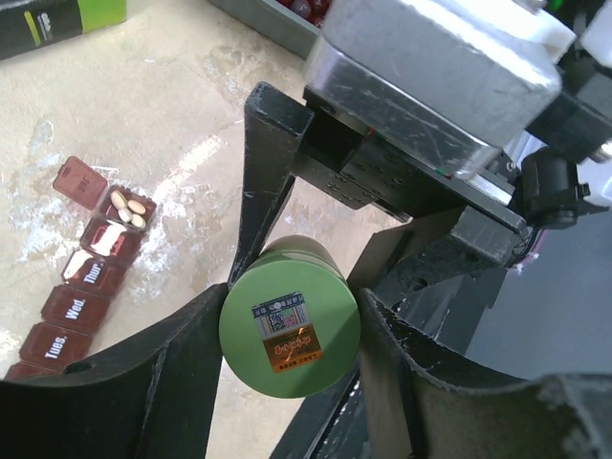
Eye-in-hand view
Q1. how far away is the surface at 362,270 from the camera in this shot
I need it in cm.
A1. Depth: 19.1 cm.

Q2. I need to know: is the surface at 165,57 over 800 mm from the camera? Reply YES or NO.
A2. NO

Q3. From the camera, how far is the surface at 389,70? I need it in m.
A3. Close to 0.067 m.

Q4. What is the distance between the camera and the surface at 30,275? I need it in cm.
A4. About 28.3 cm from the camera.

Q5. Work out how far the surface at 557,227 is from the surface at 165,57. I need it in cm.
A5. It's about 45.6 cm.

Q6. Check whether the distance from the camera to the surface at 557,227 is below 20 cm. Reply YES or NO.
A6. NO

